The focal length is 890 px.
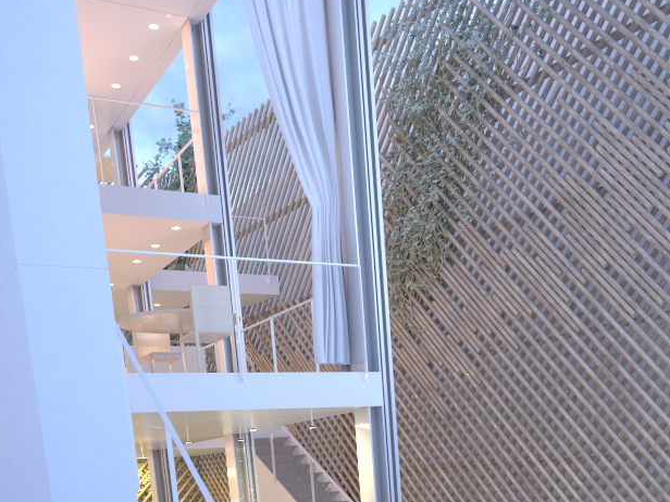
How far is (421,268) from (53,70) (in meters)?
5.12

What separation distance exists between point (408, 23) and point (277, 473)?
3.44 meters

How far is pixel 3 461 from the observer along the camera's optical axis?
8.28 feet

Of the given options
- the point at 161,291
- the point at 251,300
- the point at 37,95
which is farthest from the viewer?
the point at 251,300

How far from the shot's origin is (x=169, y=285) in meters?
8.39

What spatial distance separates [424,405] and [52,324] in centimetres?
513

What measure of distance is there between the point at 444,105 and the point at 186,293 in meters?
2.79

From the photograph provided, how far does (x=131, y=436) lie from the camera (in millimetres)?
3463

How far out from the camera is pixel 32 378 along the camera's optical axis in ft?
6.83

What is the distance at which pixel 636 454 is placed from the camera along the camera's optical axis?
5451mm

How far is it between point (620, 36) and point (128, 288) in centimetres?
419

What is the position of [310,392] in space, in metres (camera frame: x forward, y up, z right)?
(4.46, -0.63, -0.13)

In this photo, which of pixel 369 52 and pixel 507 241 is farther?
pixel 507 241

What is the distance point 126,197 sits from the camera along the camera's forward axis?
6.25m

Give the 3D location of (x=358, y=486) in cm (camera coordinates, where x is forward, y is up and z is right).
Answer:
(772, -187, 18)

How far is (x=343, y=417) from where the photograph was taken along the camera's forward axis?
7.89m

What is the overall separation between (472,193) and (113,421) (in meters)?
4.94

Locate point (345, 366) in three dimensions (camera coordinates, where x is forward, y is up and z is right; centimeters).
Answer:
(480, -54, 5)

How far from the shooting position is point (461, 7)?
7087 millimetres

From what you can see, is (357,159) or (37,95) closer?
(37,95)

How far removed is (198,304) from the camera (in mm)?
4466

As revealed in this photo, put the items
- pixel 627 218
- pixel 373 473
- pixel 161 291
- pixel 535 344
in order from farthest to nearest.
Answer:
pixel 161 291 > pixel 535 344 > pixel 627 218 > pixel 373 473

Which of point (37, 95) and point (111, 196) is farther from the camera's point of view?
point (111, 196)
